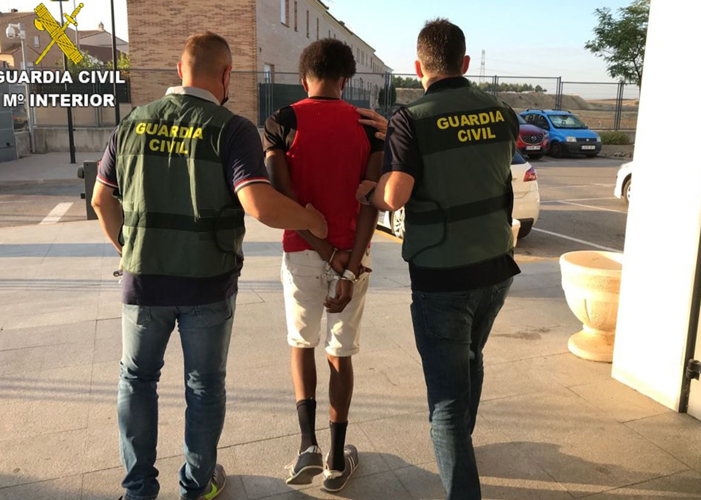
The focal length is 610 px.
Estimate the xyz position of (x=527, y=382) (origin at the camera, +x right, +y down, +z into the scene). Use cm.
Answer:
(111, 83, 385)

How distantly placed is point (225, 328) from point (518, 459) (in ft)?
5.22

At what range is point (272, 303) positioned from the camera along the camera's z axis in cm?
540

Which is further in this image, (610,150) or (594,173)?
(610,150)

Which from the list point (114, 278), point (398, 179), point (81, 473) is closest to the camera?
point (398, 179)

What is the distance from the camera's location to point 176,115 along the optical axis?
220 cm

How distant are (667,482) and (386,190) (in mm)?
1922

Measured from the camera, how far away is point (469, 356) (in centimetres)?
237

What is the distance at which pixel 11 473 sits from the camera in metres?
2.81

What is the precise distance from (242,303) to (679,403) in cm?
344

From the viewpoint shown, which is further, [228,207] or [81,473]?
[81,473]

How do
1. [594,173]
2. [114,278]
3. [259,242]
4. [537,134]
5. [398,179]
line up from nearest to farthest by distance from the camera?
[398,179] < [114,278] < [259,242] < [594,173] < [537,134]

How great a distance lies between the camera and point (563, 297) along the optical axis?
225 inches

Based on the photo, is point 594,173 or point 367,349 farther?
point 594,173

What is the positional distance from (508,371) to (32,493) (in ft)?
9.09

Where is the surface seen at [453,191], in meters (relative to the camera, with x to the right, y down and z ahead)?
(0.38, -0.21, 2.23)

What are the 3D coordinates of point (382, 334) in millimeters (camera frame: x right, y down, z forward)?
(246, 639, 4638)

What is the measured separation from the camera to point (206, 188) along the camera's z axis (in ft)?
7.25

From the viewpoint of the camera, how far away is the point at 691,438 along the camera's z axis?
125 inches

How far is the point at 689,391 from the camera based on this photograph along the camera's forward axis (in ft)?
11.1

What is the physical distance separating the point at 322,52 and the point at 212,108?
2.04 ft

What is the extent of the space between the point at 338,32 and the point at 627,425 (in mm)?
46853

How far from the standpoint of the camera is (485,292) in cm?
235
